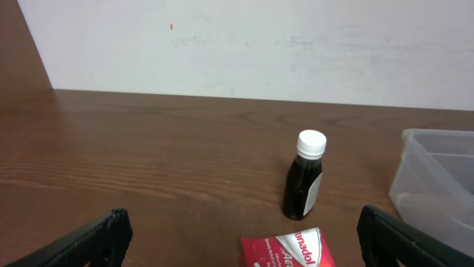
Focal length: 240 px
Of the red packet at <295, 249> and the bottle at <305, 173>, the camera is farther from the bottle.
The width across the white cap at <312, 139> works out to 0.028 m.
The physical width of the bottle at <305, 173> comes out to 0.038 m.
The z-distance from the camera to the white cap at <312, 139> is 0.256 m.
